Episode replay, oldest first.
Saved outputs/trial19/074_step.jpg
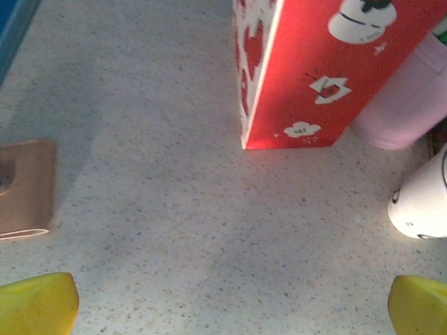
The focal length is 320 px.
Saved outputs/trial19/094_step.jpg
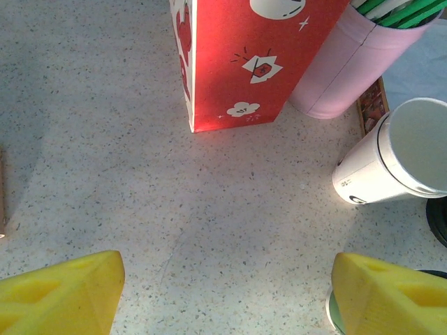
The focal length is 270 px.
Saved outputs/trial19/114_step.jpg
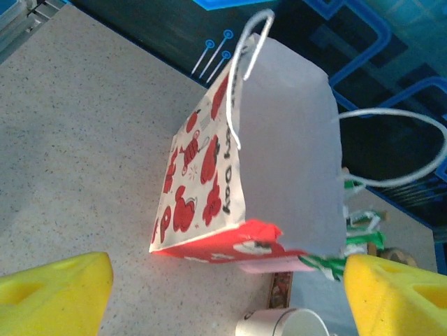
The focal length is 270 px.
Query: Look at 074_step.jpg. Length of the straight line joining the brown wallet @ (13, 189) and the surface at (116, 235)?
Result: about 11.9 centimeters
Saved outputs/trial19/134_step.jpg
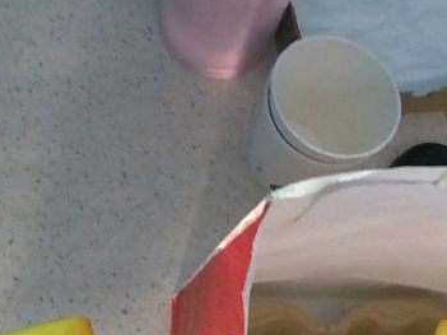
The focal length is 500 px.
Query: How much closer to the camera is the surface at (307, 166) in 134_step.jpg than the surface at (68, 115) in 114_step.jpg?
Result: 10.8 centimeters
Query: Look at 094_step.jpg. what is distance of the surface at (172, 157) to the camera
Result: about 33.5 centimeters
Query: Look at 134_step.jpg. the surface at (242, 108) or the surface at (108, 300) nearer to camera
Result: the surface at (108, 300)
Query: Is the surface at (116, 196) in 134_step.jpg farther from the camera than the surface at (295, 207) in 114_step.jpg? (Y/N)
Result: Y
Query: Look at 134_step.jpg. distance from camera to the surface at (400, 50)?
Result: about 45.8 centimeters
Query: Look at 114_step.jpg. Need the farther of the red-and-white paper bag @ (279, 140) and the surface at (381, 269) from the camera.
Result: the red-and-white paper bag @ (279, 140)
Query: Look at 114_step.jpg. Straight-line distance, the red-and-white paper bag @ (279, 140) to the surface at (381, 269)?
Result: about 22.5 centimeters
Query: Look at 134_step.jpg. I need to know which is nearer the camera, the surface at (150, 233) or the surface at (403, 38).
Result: the surface at (150, 233)
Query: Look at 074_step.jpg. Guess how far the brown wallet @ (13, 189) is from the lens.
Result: about 33.3 centimeters
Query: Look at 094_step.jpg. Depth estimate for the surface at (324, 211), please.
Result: about 33.1 centimeters
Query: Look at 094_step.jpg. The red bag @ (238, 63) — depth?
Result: about 22.4 centimeters
